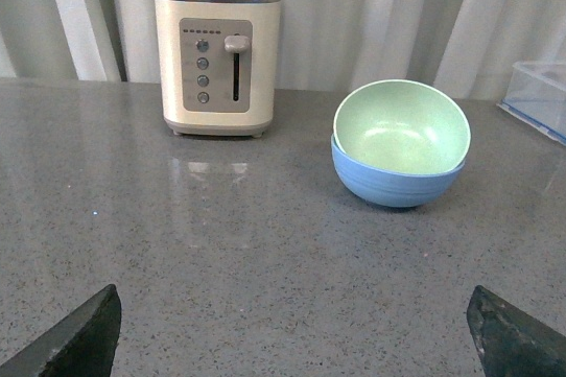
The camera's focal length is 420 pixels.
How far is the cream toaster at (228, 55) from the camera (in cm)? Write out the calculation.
True span ≈ 14.3 cm
Edge pixels: (159, 53), (276, 58)
Span in the image = √((276 − 159)² + (58 − 53)²) = 117 px
Distance = focal length × true span / span in the image = 420 × 14.3 / 117 = 51.3 cm
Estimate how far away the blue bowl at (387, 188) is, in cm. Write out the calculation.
True span ≈ 10.8 cm
Edge pixels: (335, 167), (447, 187)
Span in the image = √((447 − 335)² + (187 − 167)²) = 114 px
Distance = focal length × true span / span in the image = 420 × 10.8 / 114 = 39.8 cm
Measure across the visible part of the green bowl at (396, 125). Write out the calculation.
True span ≈ 13.1 cm
Edge pixels: (336, 115), (470, 137)
Span in the image = √((470 − 336)² + (137 − 115)²) = 136 px
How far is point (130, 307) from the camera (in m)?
0.304
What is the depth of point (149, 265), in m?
0.345
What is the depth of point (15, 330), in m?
0.282
